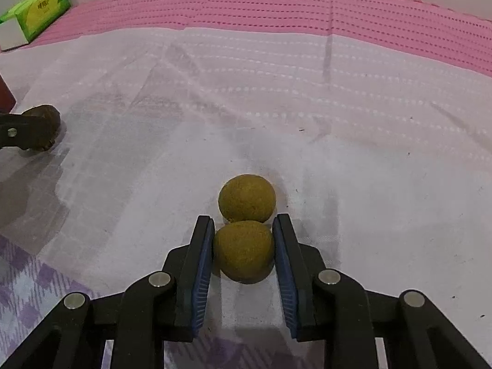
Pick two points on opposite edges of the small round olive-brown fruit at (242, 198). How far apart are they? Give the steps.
Actual size ≈ 2.5 cm
Edges: (218, 198), (275, 198)
Size in the image = 275 - 218 = 57 px
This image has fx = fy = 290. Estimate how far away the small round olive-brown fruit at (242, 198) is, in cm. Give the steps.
Distance from the camera = focal length × actual size / size in the image = 290 × 2.5 / 57 = 12.7 cm
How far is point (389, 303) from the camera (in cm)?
6.8
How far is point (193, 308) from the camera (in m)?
0.069
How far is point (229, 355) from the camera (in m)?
0.093
